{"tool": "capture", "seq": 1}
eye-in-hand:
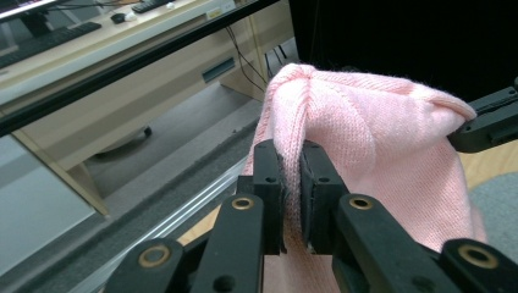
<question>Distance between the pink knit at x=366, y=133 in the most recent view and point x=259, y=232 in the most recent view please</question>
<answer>3.3 in</answer>
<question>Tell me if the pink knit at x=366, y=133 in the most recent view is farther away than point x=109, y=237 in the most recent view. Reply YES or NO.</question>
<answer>NO</answer>
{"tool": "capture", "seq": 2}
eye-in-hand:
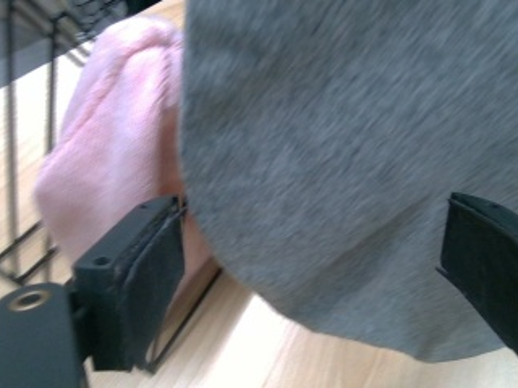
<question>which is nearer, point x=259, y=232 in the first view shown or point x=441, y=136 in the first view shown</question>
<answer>point x=259, y=232 in the first view shown</answer>
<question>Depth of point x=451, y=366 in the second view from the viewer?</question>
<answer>10.0 in</answer>
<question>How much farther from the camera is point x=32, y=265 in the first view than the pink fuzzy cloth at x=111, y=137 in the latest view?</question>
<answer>40.4 in</answer>
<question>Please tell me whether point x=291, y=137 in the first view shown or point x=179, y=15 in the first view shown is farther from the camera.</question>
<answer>point x=179, y=15 in the first view shown</answer>
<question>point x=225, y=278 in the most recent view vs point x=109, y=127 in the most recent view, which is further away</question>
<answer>point x=225, y=278 in the most recent view</answer>
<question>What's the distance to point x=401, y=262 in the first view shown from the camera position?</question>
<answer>2.1 in</answer>
